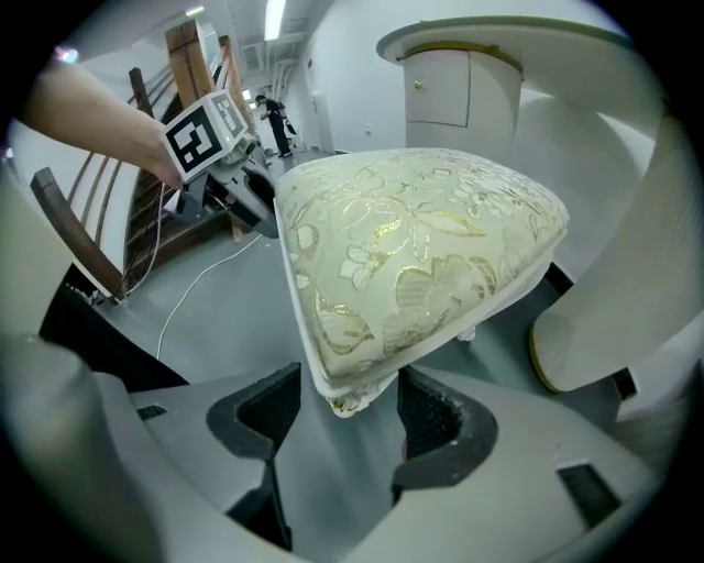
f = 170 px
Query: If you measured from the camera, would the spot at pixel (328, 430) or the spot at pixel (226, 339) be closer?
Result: the spot at pixel (328, 430)
